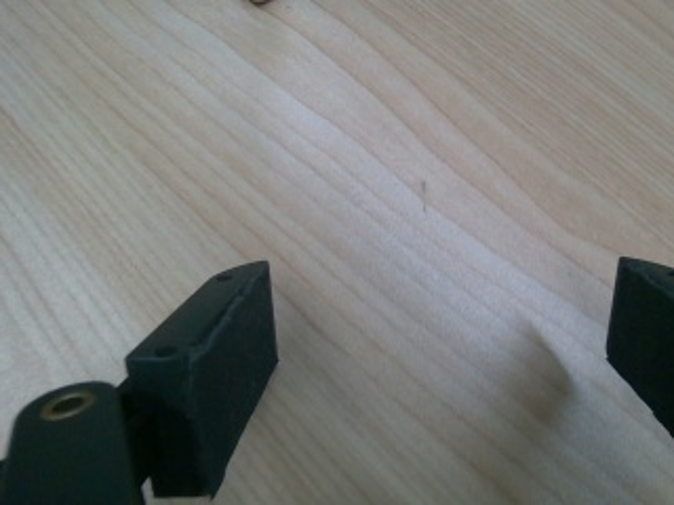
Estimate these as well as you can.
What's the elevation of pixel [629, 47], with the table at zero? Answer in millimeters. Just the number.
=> 0
